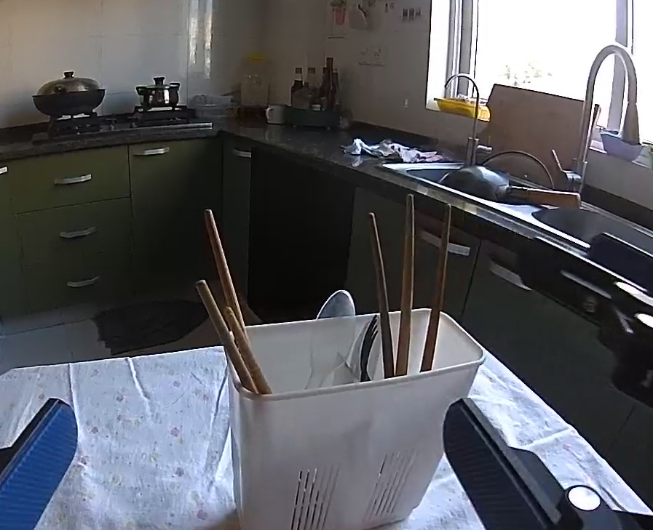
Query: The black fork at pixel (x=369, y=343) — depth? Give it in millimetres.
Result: 265 millimetres.
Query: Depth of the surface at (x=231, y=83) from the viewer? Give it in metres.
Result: 2.253 metres.
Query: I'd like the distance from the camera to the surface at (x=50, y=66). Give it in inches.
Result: 66.0 inches.
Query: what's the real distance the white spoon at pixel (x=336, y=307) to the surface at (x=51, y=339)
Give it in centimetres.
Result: 173.4 centimetres.
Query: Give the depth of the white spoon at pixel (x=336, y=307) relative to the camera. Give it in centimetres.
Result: 26.9 centimetres.
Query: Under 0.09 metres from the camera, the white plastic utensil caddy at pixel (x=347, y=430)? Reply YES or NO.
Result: NO.
